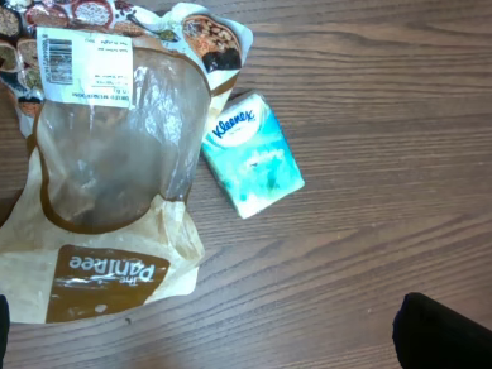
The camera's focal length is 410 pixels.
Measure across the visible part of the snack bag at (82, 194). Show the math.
True size ~ 20.8 cm
Edge pixels: (58, 321), (121, 0)
Size in the image = sqrt((121 - 58)**2 + (321 - 0)**2) = 327 px
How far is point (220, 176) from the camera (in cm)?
27.7
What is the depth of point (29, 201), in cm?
27.3
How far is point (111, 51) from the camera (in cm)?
21.7
